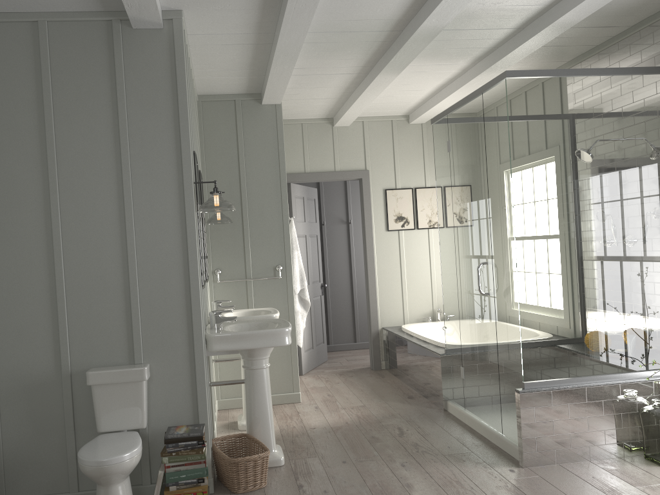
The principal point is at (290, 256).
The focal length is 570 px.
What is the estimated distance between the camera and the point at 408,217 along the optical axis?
629 cm

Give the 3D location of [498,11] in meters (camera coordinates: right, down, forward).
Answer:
(1.30, -1.53, 3.55)

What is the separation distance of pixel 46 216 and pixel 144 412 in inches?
47.8

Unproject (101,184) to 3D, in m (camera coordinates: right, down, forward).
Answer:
(-1.06, -0.41, 3.22)

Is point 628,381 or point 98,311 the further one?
point 628,381

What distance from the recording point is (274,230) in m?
5.10

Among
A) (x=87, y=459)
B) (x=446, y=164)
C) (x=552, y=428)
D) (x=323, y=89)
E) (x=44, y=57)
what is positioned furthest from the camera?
(x=323, y=89)

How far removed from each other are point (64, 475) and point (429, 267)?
4358mm

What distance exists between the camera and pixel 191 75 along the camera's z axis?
4144 millimetres

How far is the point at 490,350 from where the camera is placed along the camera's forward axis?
12.6 feet

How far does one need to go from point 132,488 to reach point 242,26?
111 inches

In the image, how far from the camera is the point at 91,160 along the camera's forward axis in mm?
3210

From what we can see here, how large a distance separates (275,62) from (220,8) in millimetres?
767

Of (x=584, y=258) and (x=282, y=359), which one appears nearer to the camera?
(x=584, y=258)

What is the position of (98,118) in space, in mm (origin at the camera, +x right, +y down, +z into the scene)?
(-1082, -776, 3214)

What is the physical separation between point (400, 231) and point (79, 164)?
3909 millimetres

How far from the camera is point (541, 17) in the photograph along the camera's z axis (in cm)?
367

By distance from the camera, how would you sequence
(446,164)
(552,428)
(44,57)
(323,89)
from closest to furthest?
(44,57)
(552,428)
(446,164)
(323,89)

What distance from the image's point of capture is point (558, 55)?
4.52m

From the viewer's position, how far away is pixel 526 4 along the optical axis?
3.48m

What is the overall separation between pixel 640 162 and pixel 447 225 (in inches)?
53.1

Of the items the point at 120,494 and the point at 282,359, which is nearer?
the point at 120,494

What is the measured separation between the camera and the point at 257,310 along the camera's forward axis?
187 inches
